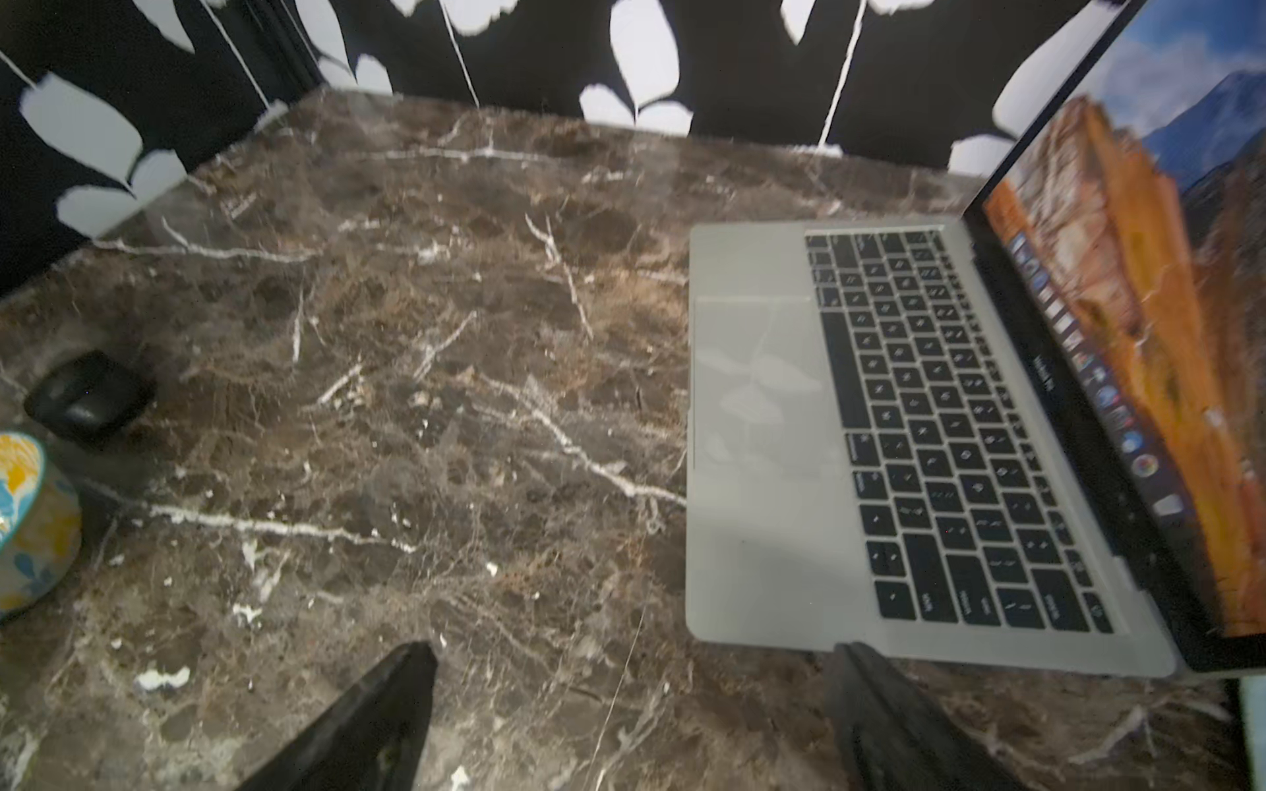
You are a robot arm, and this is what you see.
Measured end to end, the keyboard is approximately 27.3 cm.
